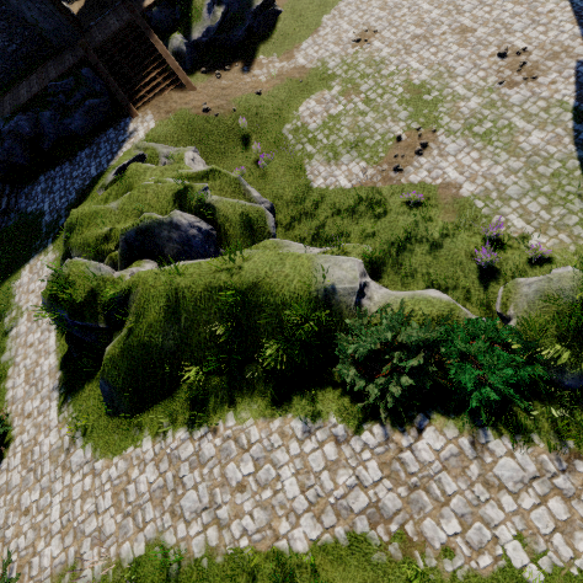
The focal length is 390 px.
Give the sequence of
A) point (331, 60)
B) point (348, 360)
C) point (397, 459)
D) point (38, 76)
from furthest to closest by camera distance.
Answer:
1. point (38, 76)
2. point (331, 60)
3. point (348, 360)
4. point (397, 459)

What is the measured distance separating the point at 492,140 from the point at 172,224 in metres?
10.9

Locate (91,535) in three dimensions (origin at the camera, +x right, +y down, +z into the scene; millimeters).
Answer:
(-4354, 5333, 9388)

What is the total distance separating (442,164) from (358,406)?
29.8 feet

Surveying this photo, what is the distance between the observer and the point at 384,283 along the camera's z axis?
11.4m

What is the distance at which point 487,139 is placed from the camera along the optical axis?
40.9ft

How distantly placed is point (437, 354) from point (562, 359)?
7.41 feet

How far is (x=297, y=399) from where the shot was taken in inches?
348

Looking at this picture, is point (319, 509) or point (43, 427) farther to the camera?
point (43, 427)

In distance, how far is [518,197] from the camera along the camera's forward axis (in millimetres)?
11168

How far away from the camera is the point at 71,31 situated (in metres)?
20.9

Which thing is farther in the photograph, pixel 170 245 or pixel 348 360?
pixel 170 245

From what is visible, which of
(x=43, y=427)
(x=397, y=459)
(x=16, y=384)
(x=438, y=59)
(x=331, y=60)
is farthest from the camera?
(x=331, y=60)

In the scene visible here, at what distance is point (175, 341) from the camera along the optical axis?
9878mm

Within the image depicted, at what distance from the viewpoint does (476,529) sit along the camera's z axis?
6.71 metres

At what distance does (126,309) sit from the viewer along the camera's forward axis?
33.4 feet

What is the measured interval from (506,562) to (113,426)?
357 inches

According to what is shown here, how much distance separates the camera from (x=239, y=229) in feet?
44.9

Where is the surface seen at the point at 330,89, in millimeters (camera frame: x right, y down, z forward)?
(1764, -9119, 17047)

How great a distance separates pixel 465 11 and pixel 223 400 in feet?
59.0

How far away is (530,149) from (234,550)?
1321 cm

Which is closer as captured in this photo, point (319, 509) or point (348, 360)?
point (319, 509)

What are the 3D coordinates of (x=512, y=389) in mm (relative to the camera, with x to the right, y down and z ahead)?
(4041, 1769, 7029)
